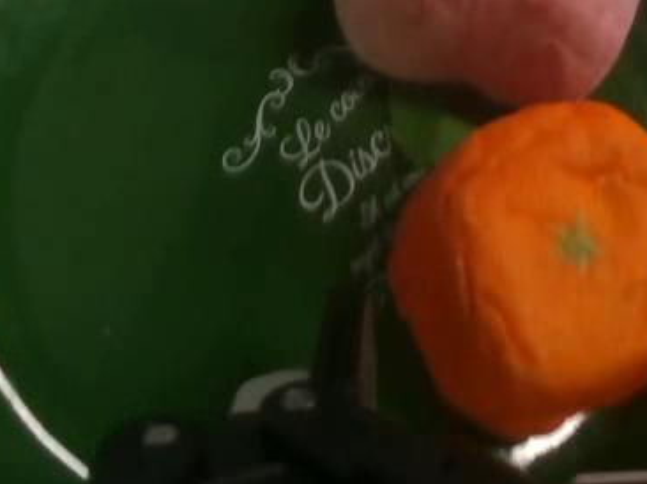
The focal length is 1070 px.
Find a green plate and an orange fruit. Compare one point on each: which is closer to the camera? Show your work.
Green plate: pixel (121, 159), depth ≈ 23.9 cm
Orange fruit: pixel (545, 265), depth ≈ 19.4 cm
Compare the depths: 19.4 < 23.9
Closer: orange fruit
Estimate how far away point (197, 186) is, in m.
0.239
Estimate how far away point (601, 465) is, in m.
0.226
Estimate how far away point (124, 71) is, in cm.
24.6
